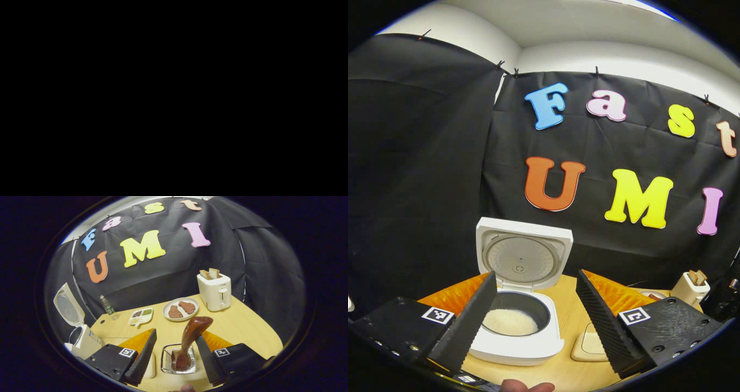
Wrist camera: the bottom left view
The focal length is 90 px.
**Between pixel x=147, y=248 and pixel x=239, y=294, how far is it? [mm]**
~1010 mm

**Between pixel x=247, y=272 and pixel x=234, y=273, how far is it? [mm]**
~172 mm

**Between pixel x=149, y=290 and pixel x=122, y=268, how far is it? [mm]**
~322 mm

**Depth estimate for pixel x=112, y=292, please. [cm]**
~64.4 cm

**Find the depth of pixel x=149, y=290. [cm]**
~67.3 cm

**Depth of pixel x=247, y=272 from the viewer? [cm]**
~61.0 cm

